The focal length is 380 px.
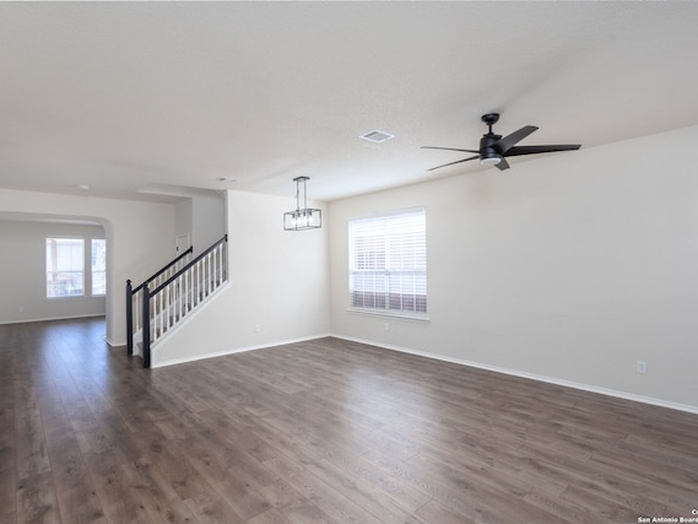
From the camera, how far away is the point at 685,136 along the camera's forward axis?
354cm

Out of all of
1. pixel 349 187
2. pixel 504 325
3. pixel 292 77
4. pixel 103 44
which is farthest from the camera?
pixel 349 187

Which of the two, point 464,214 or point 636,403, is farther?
point 464,214

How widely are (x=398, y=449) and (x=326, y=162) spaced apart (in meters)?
3.12

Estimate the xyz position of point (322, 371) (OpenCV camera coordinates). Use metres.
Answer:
(-0.35, 1.44, 5.07)

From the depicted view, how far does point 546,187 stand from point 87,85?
14.7 feet

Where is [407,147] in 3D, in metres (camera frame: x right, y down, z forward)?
(0.62, -1.19, 3.99)

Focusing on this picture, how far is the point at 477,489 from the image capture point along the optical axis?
7.87ft

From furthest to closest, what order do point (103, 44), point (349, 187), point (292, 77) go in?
point (349, 187)
point (292, 77)
point (103, 44)

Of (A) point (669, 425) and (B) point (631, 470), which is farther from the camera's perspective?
(A) point (669, 425)

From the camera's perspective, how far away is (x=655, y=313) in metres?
3.74

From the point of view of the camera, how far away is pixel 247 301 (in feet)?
20.8

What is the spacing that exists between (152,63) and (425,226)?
169 inches

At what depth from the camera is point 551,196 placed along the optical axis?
4.43 meters

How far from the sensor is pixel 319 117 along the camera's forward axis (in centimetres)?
315

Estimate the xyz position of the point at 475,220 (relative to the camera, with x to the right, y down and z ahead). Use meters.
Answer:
(1.71, -0.57, 5.19)

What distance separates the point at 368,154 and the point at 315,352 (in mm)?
3301

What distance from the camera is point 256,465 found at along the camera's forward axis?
2.74 metres

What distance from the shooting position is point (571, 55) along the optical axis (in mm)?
2270

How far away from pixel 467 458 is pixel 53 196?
704 cm

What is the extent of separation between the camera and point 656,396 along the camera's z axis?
12.2 ft

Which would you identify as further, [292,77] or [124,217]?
[124,217]

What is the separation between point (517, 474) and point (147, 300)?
5.01 metres
